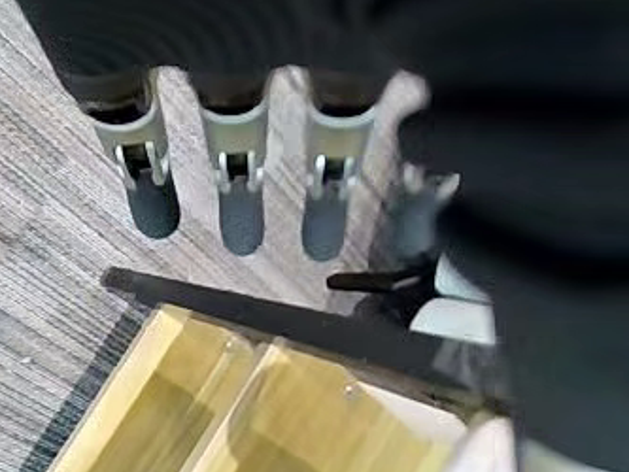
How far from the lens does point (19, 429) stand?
0.556m

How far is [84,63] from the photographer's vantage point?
0.094 m

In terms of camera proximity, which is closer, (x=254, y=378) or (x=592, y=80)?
(x=592, y=80)

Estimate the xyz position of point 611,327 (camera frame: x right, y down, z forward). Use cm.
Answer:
(2.5, 0.8, 4.8)

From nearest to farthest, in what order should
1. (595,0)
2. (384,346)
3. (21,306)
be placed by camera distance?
(595,0)
(384,346)
(21,306)

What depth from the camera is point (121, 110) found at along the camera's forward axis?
0.142 m

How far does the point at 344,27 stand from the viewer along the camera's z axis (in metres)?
0.068

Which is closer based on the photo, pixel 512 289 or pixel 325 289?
pixel 512 289

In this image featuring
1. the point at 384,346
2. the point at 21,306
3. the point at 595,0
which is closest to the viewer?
the point at 595,0

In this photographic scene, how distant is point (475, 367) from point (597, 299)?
19.4cm

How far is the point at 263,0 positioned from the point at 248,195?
0.112 m

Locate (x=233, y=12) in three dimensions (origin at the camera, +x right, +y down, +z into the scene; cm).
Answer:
(-0.9, -2.5, 7.3)

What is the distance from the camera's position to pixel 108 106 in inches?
5.43

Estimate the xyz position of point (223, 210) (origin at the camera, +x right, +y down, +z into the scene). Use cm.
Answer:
(-2.8, -0.7, 18.5)

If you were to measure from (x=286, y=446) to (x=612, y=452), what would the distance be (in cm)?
32.3

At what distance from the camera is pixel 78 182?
0.585 metres

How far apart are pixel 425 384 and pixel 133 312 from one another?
0.443 m

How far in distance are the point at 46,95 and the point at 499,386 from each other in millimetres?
512

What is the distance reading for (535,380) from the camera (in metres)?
0.063

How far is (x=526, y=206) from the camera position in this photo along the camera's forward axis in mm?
53

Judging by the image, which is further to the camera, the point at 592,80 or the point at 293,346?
the point at 293,346

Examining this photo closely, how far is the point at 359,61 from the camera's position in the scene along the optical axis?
0.076 m

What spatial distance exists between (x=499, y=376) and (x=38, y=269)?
48.2 centimetres
